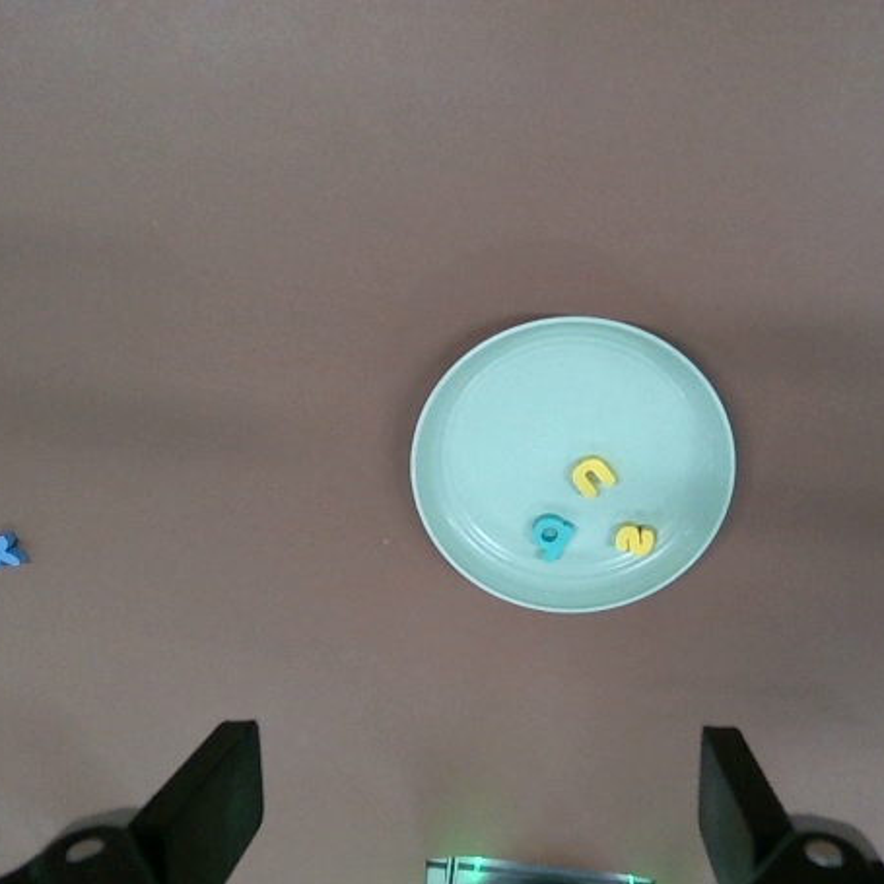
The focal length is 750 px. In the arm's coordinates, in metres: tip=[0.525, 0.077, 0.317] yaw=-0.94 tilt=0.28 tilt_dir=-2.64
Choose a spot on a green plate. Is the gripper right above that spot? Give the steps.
Green plate: at (494, 438)
Spot straight below the gripper: (531, 369)
Gap right in the image ≈ -0.024 m
Gap up in the image ≈ -0.045 m
Image right, in the arm's axes = (cos(yaw), sin(yaw)) = (cos(-0.94), sin(-0.94)) = (0.590, -0.808)
Image up, in the arm's axes = (-sin(yaw), cos(yaw)) = (0.808, 0.590)
Move = gap right × image right + gap up × image up = -0.024 × (0.590, -0.808) + (-0.045) × (0.808, 0.590) = (-0.051, -0.007) m
Target = tip + move = (0.525, 0.077) + (-0.051, -0.007) = (0.474, 0.070) m
Length of the move = √((-0.051)² + (-0.007)²) = 0.051 m
Lined up (within 0.02 m)? 0.051 ≥ 0.02, so no
